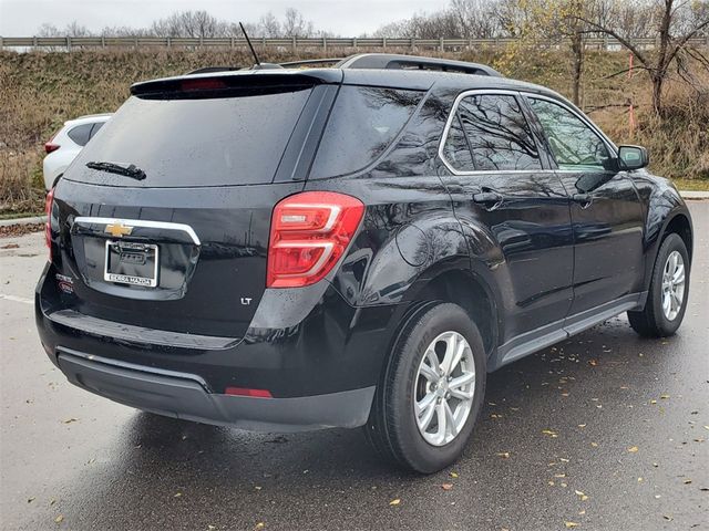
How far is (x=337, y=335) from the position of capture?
9.20ft

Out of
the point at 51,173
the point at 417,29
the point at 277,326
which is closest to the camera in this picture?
the point at 277,326

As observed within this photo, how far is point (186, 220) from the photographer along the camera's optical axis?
288cm

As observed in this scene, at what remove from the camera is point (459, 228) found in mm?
3312

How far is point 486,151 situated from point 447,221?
0.67 metres

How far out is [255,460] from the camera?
3.46m

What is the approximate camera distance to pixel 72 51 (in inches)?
1588

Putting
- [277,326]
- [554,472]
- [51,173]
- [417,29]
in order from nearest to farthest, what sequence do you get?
[277,326]
[554,472]
[51,173]
[417,29]

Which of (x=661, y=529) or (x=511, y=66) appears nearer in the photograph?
(x=661, y=529)

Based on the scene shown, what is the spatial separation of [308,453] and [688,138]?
63.0 ft

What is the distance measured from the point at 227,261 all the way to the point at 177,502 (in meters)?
1.08

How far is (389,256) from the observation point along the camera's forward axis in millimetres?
2953

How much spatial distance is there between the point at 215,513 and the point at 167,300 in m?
0.90

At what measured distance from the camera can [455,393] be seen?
133 inches

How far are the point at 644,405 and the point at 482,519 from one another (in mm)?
1636

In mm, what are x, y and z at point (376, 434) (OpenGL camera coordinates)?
(93, -728, -3117)

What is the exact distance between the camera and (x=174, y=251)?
9.52ft

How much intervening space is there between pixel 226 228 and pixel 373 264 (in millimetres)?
599

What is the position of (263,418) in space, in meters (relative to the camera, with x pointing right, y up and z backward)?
(-0.36, -0.60, -2.82)

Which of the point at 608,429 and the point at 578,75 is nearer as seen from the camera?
the point at 608,429

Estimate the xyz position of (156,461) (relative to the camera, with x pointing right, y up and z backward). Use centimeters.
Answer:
(-95, -95, -348)

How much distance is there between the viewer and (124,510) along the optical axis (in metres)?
3.01
